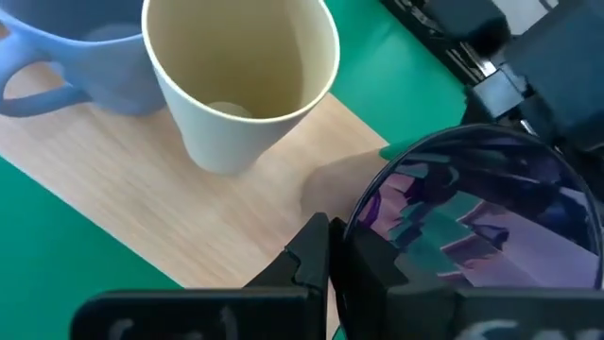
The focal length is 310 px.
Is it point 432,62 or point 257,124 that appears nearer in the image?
point 257,124

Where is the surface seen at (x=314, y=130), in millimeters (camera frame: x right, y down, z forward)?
(11, -35, 273)

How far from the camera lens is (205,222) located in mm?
225

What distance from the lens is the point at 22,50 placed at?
0.13 m

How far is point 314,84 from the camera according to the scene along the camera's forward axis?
5.91 inches

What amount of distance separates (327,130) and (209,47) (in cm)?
13.3

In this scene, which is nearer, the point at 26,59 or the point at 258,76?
the point at 26,59

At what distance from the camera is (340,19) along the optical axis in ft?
1.65

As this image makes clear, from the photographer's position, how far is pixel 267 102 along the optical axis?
0.680 ft

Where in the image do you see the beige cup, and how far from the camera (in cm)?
(240, 79), 20.5 cm

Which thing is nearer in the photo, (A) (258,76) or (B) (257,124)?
(B) (257,124)

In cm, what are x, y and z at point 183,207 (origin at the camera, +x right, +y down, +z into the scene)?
(-8.6, 2.7, 22.2)

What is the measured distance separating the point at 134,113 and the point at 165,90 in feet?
0.38

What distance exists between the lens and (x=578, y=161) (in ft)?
0.50

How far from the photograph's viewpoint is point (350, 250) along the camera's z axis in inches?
3.17

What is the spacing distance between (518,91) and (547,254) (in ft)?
0.28

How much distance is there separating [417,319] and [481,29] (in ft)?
0.60

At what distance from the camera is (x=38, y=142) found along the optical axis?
20.0 centimetres
